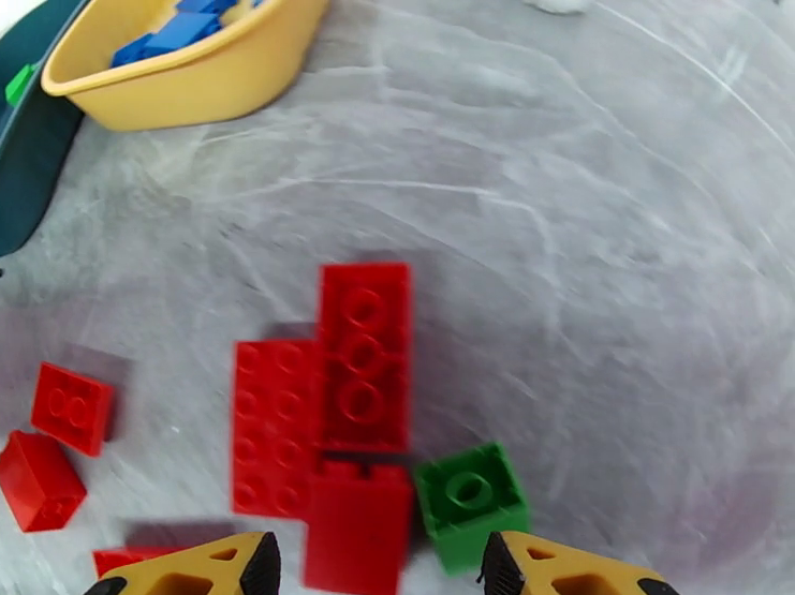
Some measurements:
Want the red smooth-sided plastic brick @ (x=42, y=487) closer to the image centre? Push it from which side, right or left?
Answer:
Left
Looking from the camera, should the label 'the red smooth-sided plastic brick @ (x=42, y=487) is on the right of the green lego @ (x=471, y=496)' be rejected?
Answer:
Yes
